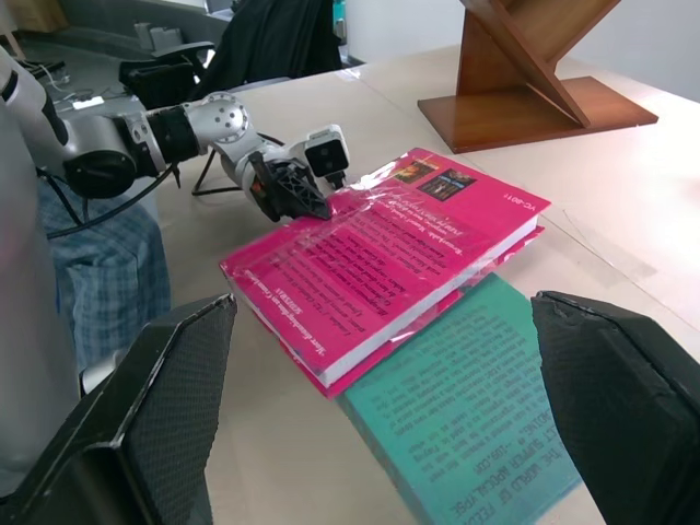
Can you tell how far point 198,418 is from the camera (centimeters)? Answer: Maybe 7.8 cm.
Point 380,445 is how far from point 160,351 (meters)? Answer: It comes to 0.226 m.
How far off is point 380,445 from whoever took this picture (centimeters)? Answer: 26.6 cm from the camera.
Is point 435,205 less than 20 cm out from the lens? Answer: no
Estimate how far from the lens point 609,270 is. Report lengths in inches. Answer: I'd say 15.7 in.
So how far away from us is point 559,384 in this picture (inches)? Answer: Estimated at 3.4 in.
